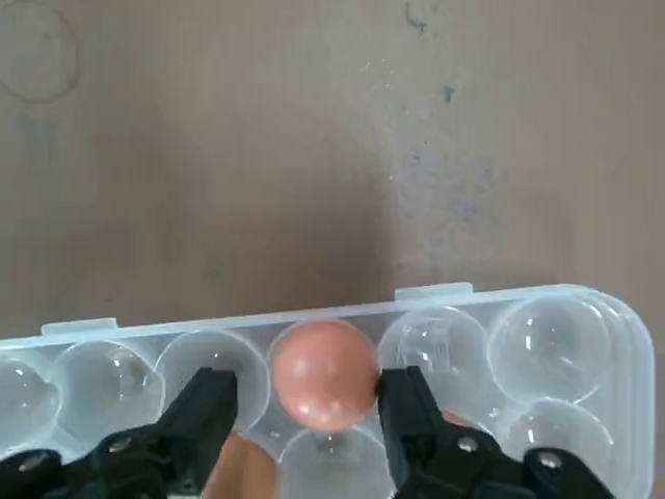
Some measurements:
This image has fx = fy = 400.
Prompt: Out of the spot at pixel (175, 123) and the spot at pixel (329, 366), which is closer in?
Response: The spot at pixel (329, 366)

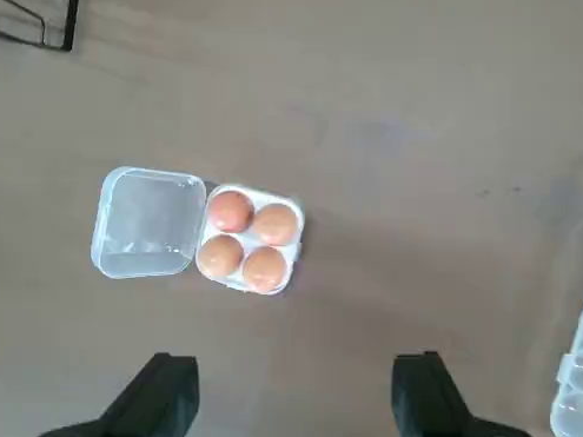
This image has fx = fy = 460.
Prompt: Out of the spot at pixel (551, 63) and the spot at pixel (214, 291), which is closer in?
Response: The spot at pixel (551, 63)

